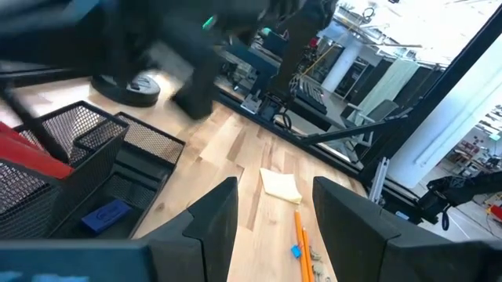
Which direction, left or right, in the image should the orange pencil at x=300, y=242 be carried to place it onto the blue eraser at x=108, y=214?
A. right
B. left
B
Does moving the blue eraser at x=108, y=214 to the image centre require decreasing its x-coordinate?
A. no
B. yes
A
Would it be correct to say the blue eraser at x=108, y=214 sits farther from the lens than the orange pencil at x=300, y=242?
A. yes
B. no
B
